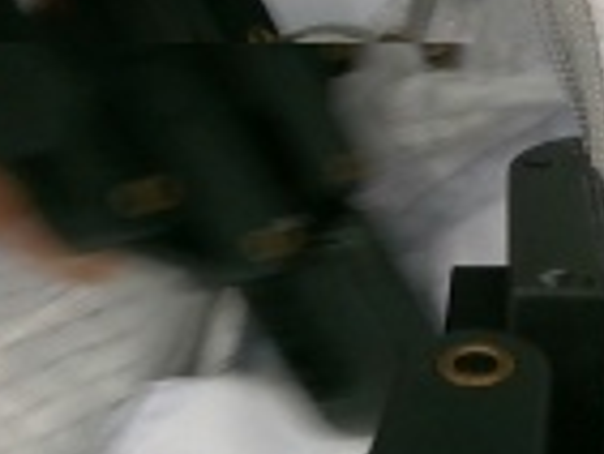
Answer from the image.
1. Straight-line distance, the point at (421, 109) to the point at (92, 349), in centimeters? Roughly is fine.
about 8 cm
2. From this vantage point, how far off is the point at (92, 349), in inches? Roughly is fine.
about 8 in
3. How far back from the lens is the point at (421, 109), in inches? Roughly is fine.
about 7 in
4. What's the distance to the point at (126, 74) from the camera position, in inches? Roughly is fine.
about 6 in
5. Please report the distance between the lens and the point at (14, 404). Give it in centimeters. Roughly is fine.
about 20 cm
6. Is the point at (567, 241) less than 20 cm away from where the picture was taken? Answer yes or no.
yes
